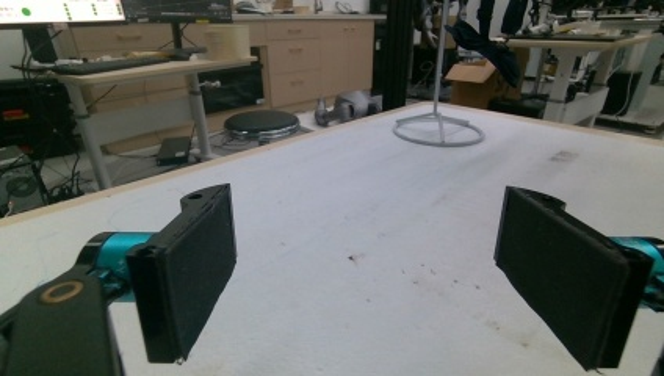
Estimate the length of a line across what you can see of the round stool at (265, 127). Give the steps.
Physical size ≈ 29.1 cm
Edges: (226, 127), (298, 127)
Apparent size = 298 - 226 = 72 px
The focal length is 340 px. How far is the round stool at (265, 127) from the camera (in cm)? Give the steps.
Distance from the camera = focal length × physical size / apparent size = 340 × 29.1 / 72 = 137.4 cm
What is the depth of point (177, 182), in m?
0.38
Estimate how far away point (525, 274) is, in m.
0.09
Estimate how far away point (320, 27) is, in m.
3.02
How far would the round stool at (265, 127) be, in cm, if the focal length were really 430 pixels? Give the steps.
Distance from the camera = focal length × physical size / apparent size = 430 × 29.1 / 72 = 173.8 cm
